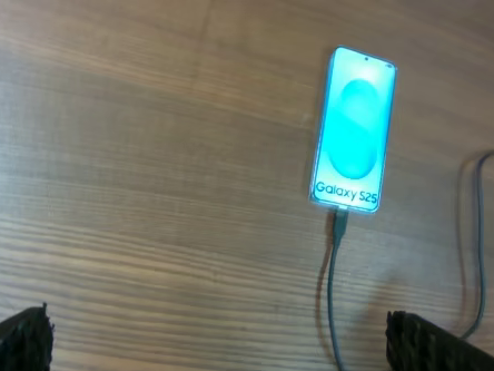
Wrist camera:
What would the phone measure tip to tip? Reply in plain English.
In real life, the phone is about 14.7 centimeters long.

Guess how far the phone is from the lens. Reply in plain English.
The phone appears at a camera distance of 33.0 centimeters.

